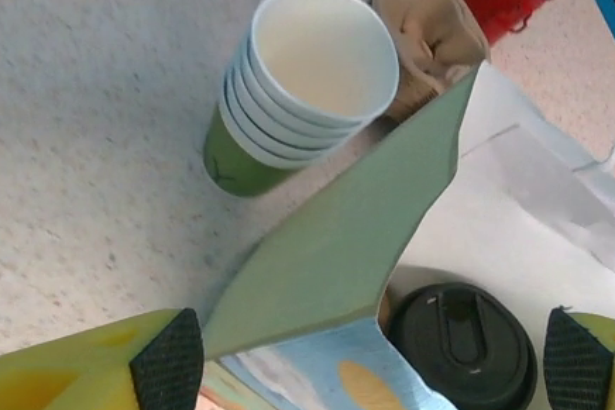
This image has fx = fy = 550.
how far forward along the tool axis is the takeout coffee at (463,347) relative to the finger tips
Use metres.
~0.150 m
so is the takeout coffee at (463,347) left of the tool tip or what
no
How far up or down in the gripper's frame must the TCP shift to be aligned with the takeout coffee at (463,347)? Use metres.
down: 0.168 m
